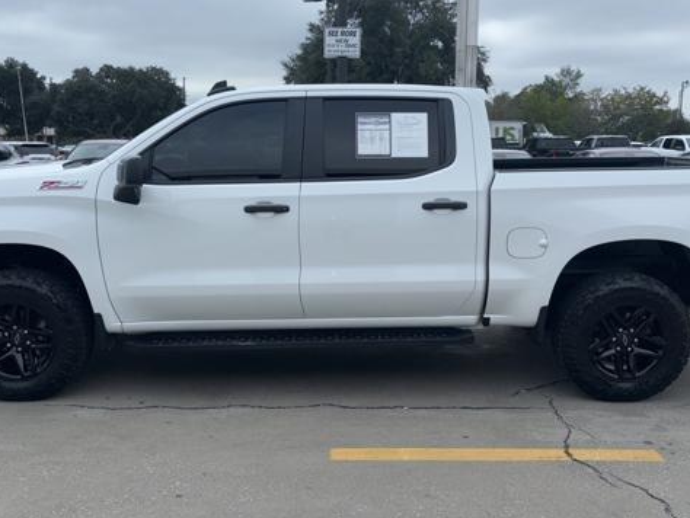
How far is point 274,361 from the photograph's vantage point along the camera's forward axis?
5.79 m

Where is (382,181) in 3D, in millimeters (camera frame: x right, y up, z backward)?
(227, 476, -4673)

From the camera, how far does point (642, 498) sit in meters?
3.60

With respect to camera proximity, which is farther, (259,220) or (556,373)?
(556,373)

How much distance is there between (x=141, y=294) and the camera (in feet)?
15.4

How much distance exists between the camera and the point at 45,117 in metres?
77.0

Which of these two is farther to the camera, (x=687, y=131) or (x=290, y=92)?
(x=687, y=131)

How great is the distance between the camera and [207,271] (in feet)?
15.4

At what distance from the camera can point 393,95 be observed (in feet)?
15.9

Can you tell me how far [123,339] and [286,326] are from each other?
42.2 inches

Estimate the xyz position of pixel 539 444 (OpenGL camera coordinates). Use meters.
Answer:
(1.08, -1.03, -4.25)

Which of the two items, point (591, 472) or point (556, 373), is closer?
point (591, 472)

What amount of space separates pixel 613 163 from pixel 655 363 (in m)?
1.34

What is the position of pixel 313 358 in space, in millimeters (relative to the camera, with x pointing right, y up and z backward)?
(-241, -767, -5868)

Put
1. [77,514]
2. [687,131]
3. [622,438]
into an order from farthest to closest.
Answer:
[687,131]
[622,438]
[77,514]

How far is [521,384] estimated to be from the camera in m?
5.30

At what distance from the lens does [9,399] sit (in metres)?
4.88

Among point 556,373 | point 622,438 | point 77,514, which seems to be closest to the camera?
point 77,514

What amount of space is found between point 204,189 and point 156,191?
29cm

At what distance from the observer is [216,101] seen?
4.76m

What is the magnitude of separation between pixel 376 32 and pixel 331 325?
32.1m

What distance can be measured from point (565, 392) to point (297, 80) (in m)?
33.1

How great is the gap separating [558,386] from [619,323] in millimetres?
698
